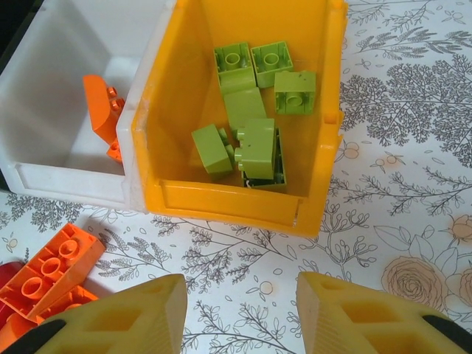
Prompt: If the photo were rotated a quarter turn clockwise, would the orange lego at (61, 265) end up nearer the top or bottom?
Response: Top

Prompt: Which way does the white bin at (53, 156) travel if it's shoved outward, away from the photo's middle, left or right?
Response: Left

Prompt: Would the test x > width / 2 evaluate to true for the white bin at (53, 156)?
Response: No

